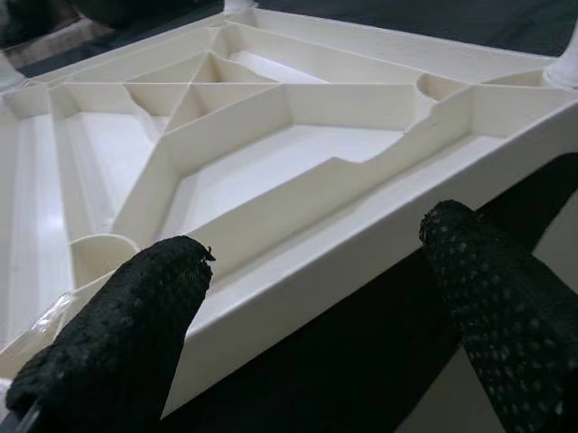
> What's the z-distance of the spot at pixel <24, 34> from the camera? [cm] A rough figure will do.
85
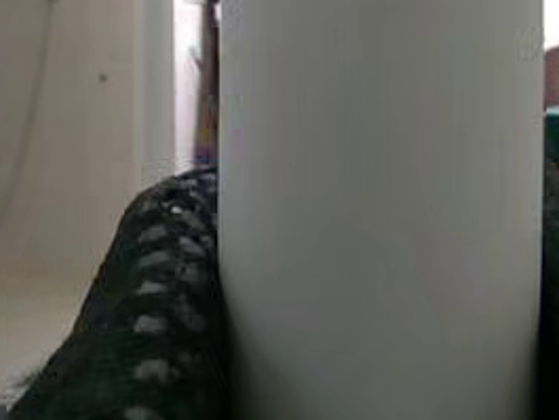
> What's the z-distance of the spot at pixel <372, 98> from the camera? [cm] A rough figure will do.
6
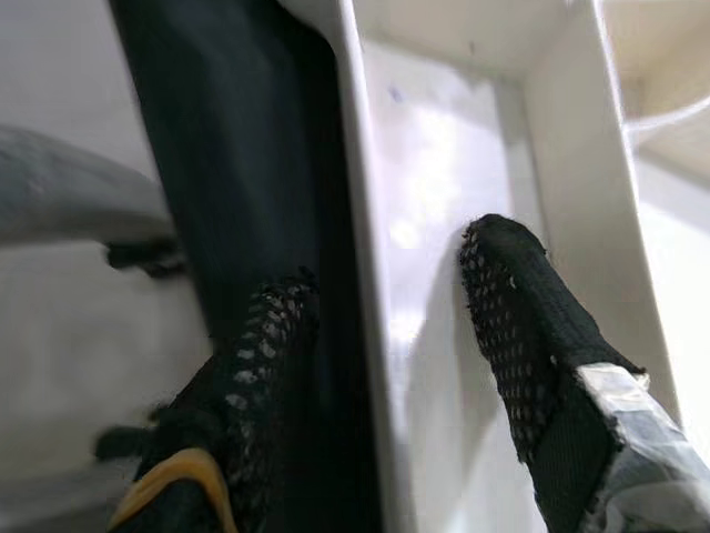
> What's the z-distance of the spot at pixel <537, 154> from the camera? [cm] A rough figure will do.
13
